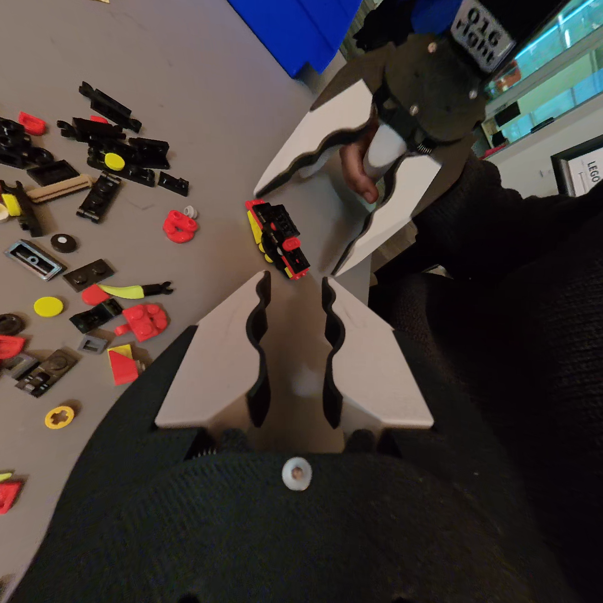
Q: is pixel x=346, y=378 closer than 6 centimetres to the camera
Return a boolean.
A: False
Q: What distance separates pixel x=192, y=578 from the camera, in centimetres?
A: About 3.8 centimetres.
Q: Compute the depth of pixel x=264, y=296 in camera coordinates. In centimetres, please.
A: About 11.2 centimetres.
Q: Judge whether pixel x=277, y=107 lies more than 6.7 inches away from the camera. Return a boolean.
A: True
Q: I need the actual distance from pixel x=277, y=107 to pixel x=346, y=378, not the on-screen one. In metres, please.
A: About 0.282 metres.
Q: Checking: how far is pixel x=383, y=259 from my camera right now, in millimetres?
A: About 1867 millimetres.
